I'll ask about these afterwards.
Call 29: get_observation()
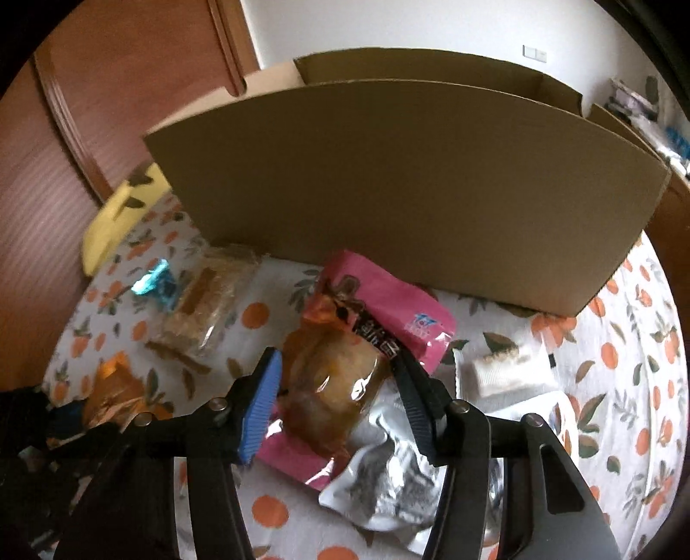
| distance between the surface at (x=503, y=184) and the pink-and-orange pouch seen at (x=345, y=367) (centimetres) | 10.2 |
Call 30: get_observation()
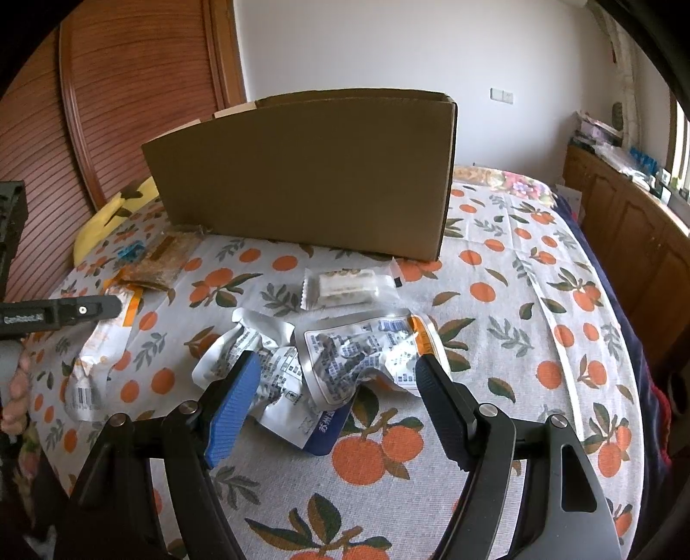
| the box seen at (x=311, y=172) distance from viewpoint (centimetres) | 18.2 |
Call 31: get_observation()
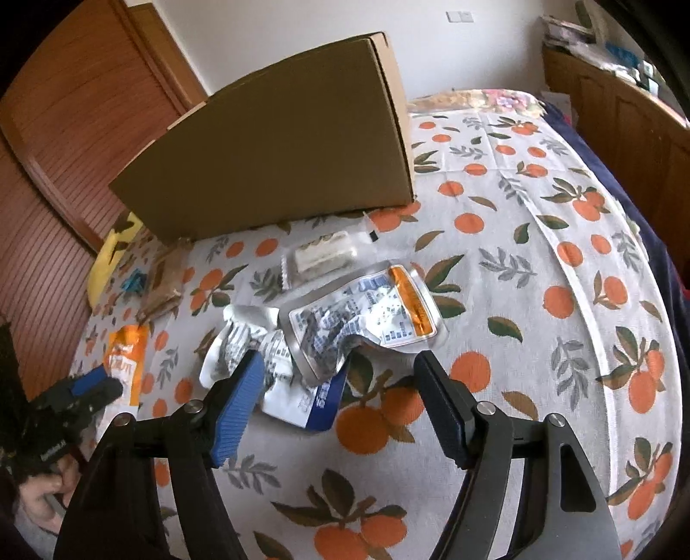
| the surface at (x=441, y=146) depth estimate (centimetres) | 22.6 |
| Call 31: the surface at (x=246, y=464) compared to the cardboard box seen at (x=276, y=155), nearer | surface at (x=246, y=464) |
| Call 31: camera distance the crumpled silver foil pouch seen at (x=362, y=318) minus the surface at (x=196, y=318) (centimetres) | -6.9 |
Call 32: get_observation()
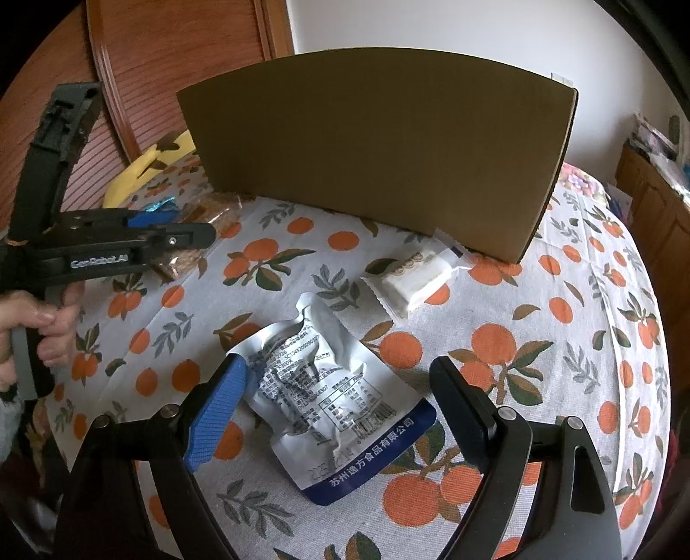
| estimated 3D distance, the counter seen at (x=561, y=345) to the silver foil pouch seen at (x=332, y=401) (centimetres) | 13.6 |
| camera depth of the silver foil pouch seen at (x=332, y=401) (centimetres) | 10.0 |
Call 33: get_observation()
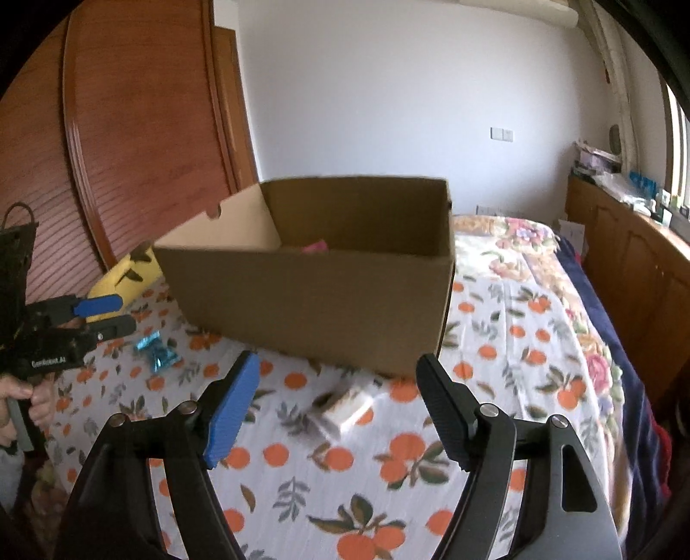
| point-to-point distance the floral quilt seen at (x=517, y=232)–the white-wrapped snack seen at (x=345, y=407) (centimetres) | 114.7 |
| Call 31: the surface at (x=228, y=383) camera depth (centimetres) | 8.9 |
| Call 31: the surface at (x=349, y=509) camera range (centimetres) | 9.0 |
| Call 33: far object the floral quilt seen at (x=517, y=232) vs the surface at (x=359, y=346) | floral quilt seen at (x=517, y=232) |
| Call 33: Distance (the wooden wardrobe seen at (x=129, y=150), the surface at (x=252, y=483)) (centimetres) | 97.6 |
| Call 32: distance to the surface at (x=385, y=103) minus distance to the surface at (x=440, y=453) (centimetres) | 2.4 |
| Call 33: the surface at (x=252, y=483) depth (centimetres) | 15.3 |
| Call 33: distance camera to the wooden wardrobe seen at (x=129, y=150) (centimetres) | 59.3 |
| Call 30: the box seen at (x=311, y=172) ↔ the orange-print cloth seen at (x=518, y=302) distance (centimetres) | 18.2 |
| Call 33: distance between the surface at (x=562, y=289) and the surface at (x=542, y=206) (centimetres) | 137.7 |
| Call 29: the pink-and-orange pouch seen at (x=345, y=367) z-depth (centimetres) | 11.0 |
